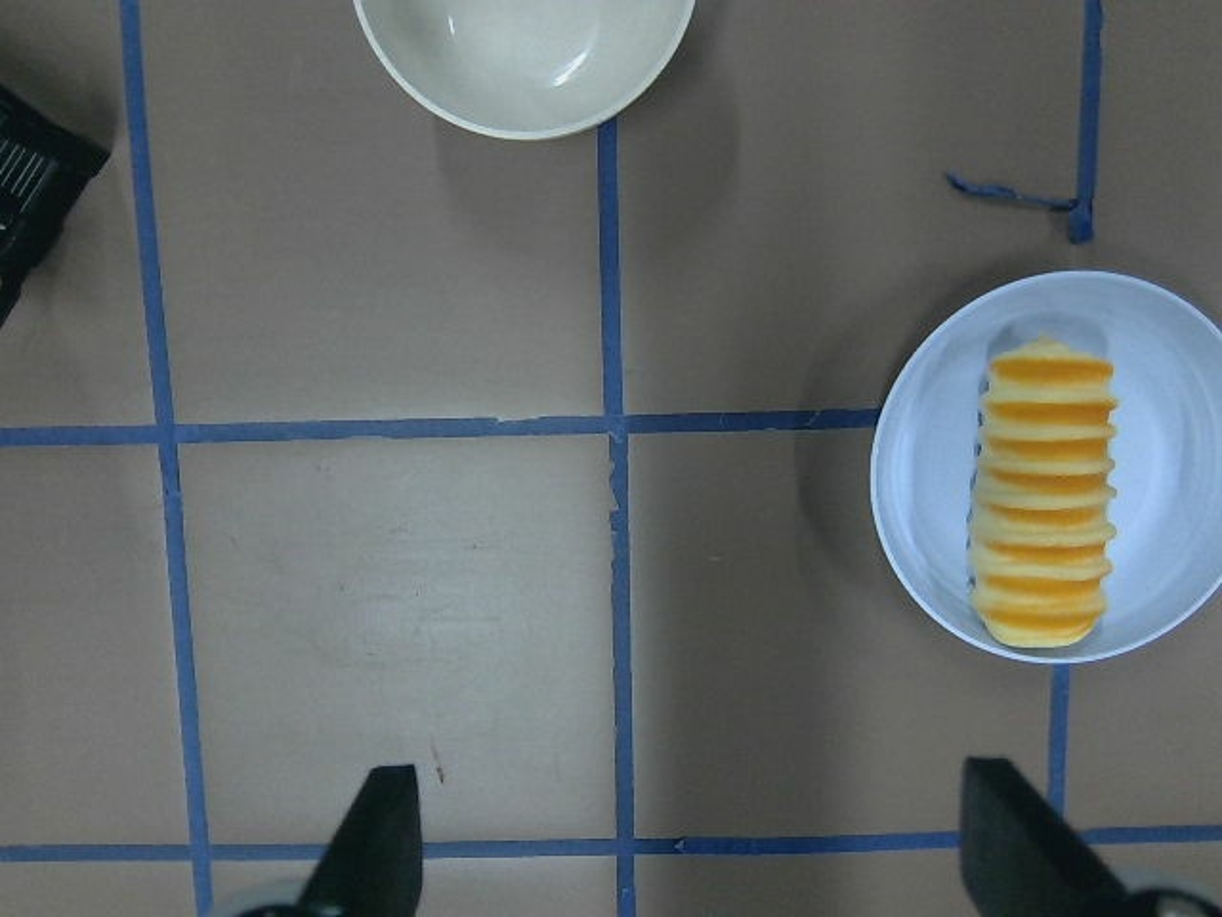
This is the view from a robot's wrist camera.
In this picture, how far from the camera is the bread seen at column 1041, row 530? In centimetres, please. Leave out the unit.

42.8

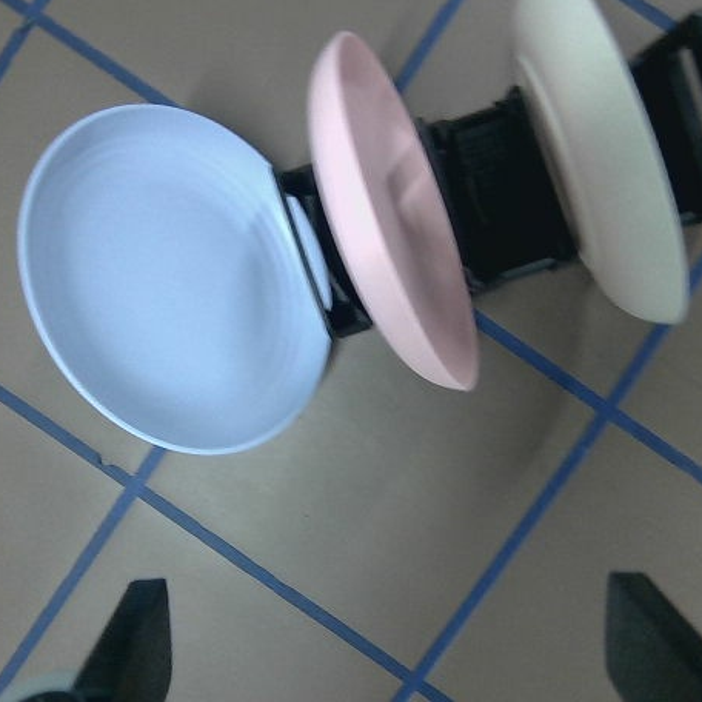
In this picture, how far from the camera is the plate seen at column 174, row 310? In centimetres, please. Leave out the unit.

45.5

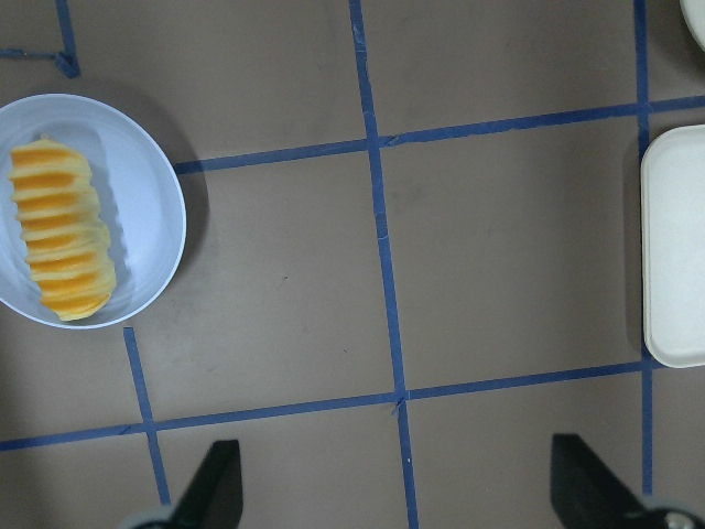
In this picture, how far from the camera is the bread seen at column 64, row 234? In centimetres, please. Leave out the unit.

41.7

